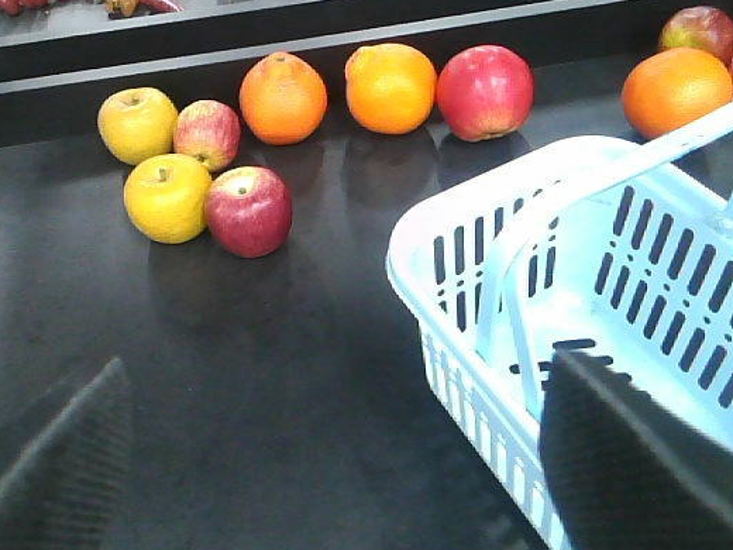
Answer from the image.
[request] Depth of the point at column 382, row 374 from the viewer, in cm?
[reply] The z-distance from the camera to the point at column 382, row 374 is 53.2 centimeters.
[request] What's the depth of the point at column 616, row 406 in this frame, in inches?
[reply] From where the picture was taken, the point at column 616, row 406 is about 3.8 inches away.
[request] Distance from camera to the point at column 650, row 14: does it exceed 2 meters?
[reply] Nope.
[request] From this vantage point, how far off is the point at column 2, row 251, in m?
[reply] The distance between the lens and the point at column 2, row 251 is 0.650 meters.
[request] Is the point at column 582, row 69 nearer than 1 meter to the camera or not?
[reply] Yep.
